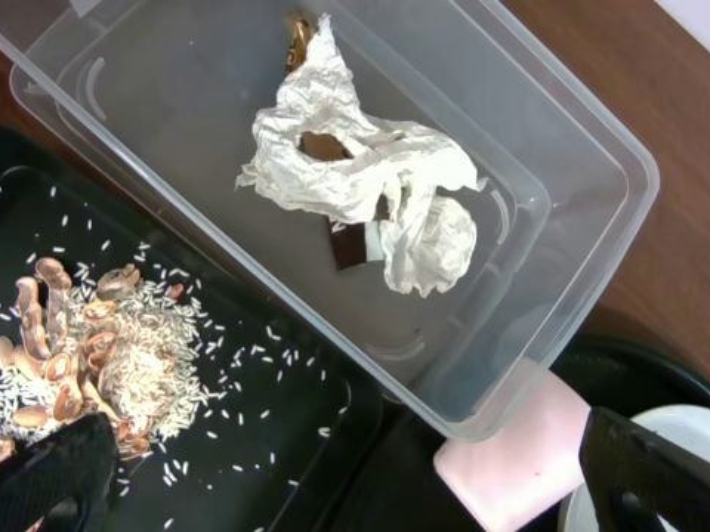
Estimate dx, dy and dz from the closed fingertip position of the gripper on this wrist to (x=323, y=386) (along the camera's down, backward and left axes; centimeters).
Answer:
(4.2, -20.8, 1.9)

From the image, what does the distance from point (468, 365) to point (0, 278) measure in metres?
0.272

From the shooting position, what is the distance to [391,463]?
11.96 inches

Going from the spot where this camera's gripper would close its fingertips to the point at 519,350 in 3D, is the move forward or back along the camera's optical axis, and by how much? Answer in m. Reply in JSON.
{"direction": "forward", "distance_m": 0.141}

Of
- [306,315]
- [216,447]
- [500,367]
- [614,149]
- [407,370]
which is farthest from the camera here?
[407,370]

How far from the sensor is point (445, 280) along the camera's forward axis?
12.22 inches

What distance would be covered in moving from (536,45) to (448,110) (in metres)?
0.092

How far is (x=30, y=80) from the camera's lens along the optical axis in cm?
28.2

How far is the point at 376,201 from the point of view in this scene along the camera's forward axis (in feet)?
0.908

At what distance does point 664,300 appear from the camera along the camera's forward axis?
1.231 feet

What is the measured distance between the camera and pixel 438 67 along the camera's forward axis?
319mm

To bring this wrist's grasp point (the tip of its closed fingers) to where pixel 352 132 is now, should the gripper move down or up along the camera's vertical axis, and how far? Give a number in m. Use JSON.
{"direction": "up", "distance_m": 0.111}

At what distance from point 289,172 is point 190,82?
0.099 metres

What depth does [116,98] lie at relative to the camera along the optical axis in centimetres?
29.9

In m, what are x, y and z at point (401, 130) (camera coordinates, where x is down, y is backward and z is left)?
(-0.076, -0.272, -0.026)

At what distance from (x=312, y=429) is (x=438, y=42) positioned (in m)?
0.253

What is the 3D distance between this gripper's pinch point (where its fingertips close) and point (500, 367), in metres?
0.162

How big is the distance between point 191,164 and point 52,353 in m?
0.137

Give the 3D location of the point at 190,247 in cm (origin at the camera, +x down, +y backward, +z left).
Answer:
(-1.1, -29.5, 10.2)

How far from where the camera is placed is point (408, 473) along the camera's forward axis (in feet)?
1.007

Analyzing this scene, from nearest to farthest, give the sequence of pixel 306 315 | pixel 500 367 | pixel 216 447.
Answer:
pixel 306 315, pixel 500 367, pixel 216 447

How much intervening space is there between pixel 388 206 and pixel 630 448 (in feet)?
0.707

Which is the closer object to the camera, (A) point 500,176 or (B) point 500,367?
(B) point 500,367

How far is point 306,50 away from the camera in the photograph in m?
0.294

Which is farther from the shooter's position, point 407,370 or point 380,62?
point 380,62

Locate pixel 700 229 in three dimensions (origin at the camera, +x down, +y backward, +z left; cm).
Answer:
(-3.0, -39.4, -28.5)

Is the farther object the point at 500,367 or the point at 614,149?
the point at 614,149
